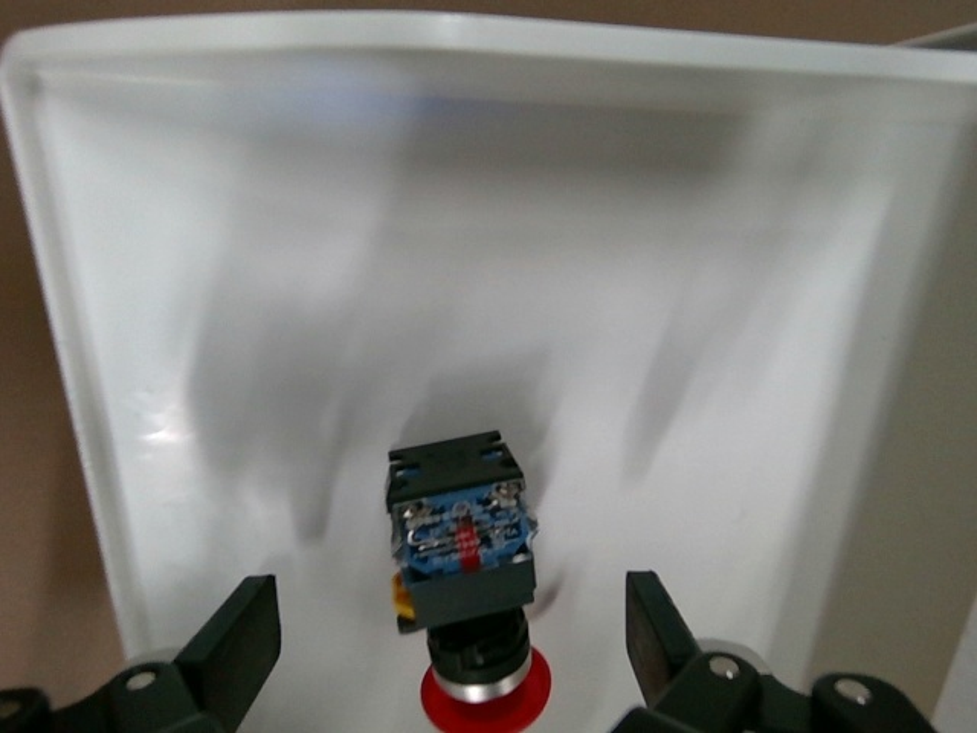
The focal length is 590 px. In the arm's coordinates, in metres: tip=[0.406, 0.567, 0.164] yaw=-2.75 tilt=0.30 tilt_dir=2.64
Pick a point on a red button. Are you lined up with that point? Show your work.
Red button: pixel (469, 564)
Going straight down, the gripper lands at: (452, 584)
Gap right in the image ≈ 0.002 m
Gap up in the image ≈ 0.015 m
Image right, in the arm's axes = (cos(yaw), sin(yaw)) = (cos(-2.75), sin(-2.75)) = (-0.924, -0.382)
Image up, in the arm's axes = (-sin(yaw), cos(yaw)) = (0.382, -0.924)
Move = gap right × image right + gap up × image up = 0.002 × (-0.924, -0.382) + 0.015 × (0.382, -0.924) = (0.004, -0.015) m
Goal = tip + move = (0.406, 0.567) + (0.004, -0.015) = (0.410, 0.552) m
Distance to move = √(0.004² + (-0.015)²) = 0.016 m
Lined up (within 0.02 m)? 0.016 < 0.02, so yes
